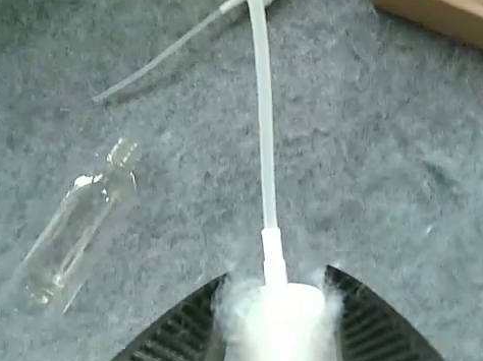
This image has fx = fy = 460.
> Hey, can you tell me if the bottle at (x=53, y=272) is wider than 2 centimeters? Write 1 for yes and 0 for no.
1
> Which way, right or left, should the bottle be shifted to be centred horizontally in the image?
right
